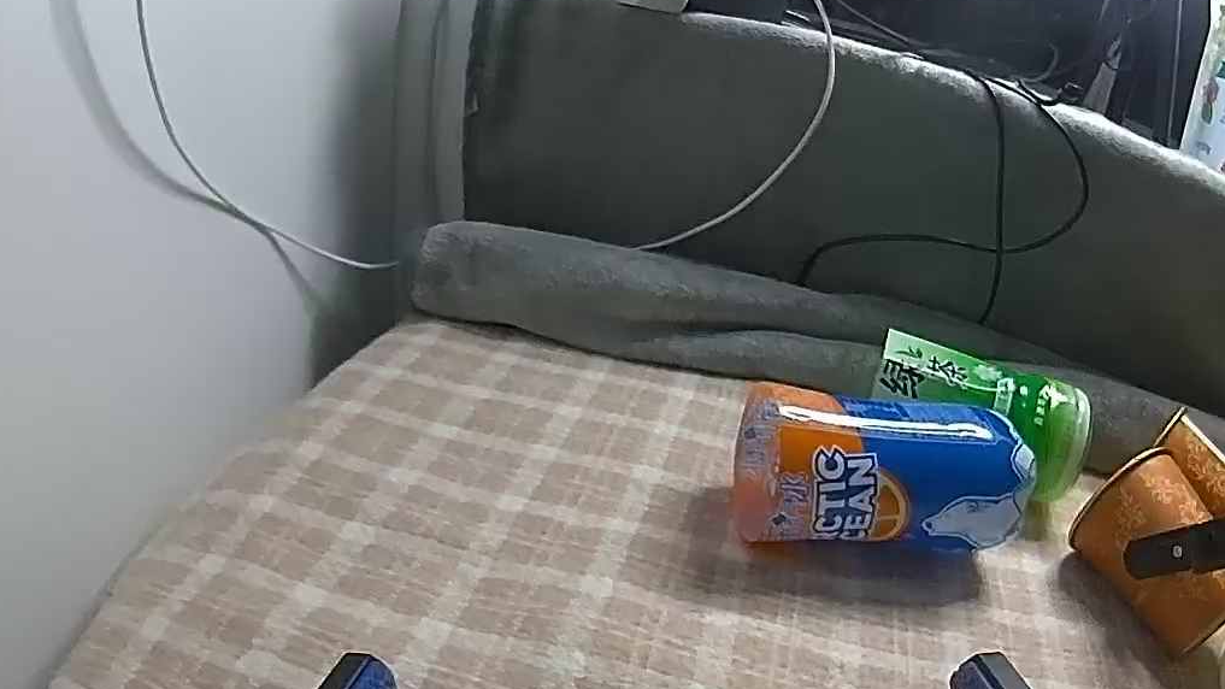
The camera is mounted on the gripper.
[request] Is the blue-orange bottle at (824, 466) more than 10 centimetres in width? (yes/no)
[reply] No
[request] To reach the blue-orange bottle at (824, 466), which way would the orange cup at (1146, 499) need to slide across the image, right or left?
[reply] Left
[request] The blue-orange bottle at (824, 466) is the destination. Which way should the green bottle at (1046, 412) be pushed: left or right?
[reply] Left
